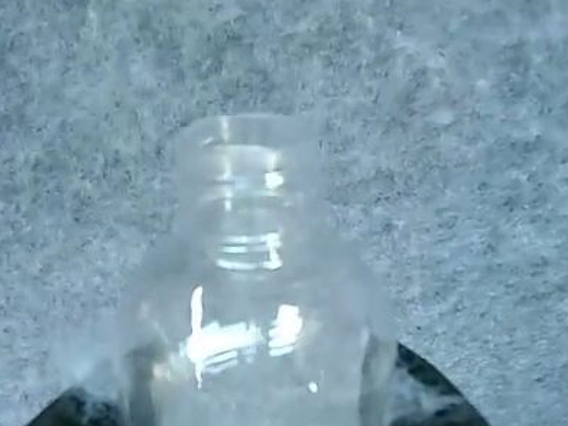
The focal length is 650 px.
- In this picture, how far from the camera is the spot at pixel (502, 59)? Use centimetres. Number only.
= 18.2
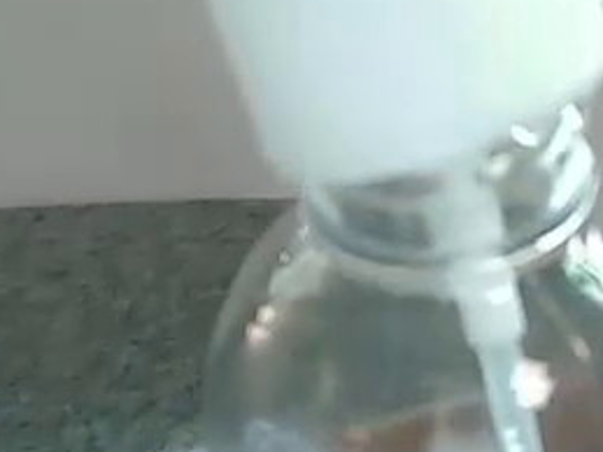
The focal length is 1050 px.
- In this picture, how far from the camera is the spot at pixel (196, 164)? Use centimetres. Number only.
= 43.0
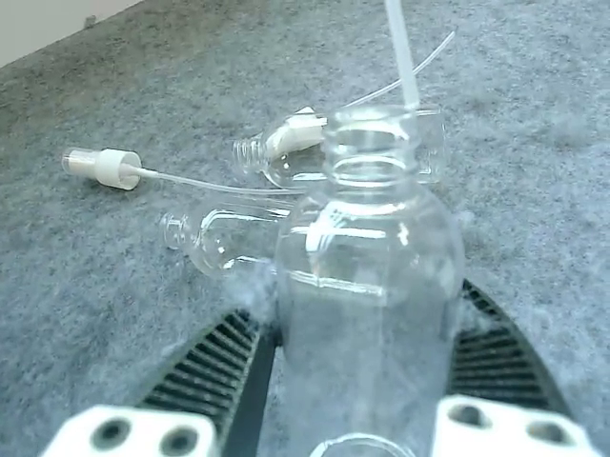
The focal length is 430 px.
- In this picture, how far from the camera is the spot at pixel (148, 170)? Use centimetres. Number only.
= 25.5
